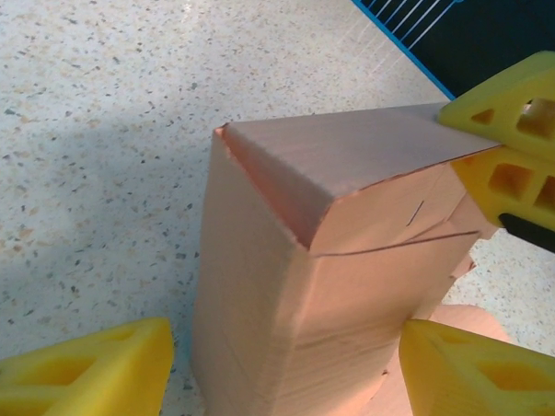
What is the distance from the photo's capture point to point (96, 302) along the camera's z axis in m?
0.135

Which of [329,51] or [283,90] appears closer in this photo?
[283,90]

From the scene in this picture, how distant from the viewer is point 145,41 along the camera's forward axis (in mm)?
228

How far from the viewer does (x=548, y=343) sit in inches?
11.71

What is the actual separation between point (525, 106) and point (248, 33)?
10.08 inches

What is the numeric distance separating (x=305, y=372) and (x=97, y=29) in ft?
0.728

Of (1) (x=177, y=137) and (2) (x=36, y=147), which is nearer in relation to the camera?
(2) (x=36, y=147)

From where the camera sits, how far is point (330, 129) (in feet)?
0.296

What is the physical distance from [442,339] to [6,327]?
13.1 cm

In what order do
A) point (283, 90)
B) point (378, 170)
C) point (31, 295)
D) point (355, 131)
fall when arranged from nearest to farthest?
point (378, 170) < point (355, 131) < point (31, 295) < point (283, 90)

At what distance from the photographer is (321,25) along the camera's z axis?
40.2cm

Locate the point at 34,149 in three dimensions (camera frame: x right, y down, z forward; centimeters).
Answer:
(-10.4, -2.5, 15.3)

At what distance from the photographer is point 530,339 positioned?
286mm

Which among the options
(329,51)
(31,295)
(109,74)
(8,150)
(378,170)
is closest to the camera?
(378,170)

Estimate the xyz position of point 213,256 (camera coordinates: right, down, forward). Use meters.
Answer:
(-0.017, 0.013, 0.097)

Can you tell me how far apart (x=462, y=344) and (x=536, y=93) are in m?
0.070

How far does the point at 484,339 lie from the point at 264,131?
6.6 cm

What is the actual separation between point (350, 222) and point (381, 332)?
0.158 feet

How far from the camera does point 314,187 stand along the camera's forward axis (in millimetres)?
63

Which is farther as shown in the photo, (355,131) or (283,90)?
(283,90)

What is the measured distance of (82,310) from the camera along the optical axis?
0.131 meters

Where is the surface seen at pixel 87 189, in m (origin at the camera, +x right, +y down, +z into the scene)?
(-0.083, -0.008, 0.157)

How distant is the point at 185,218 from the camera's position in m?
0.175
